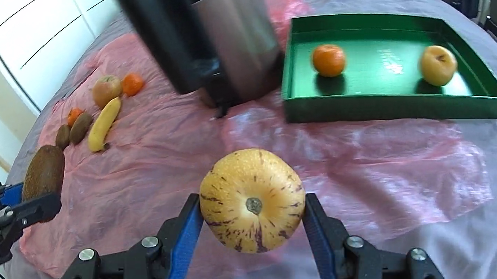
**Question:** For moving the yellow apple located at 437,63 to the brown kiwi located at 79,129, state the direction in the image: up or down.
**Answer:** Down

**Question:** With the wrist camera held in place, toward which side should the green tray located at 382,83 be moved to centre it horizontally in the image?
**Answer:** Left

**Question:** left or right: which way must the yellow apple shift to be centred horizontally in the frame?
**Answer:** Left

